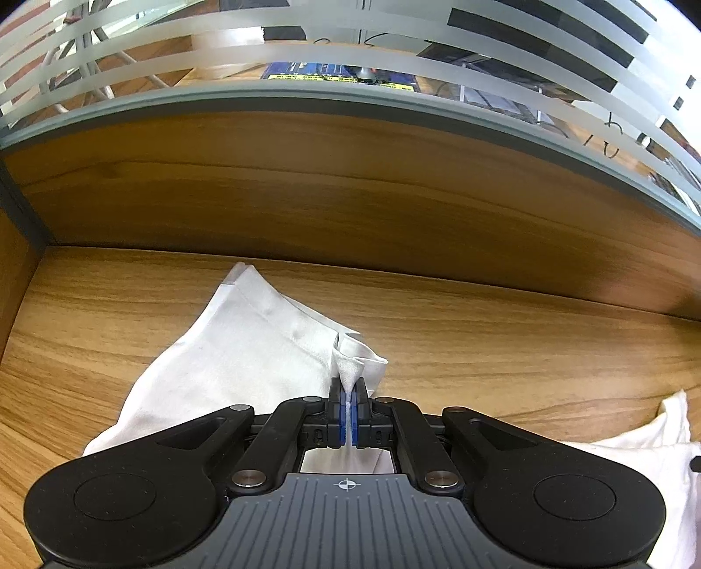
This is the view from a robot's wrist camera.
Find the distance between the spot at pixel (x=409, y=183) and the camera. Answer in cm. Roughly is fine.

18

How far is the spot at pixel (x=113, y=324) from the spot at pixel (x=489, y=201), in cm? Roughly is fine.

28

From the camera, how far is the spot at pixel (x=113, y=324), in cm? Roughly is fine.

20

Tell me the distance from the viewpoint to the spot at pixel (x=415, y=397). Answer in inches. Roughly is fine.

8

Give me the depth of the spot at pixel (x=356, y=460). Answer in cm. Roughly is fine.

16

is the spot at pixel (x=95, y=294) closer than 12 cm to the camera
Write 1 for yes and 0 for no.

0

